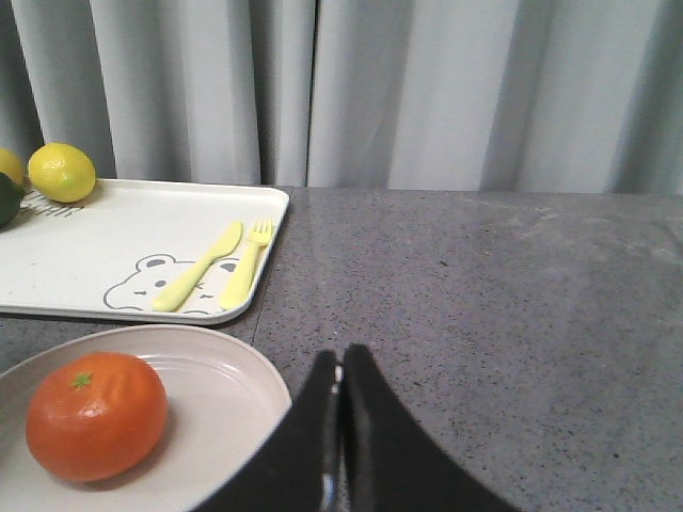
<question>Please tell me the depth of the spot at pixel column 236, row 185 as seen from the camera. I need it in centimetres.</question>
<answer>68.1</answer>
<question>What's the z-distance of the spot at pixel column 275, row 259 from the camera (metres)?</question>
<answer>0.518</answer>
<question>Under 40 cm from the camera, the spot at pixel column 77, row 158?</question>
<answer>No</answer>
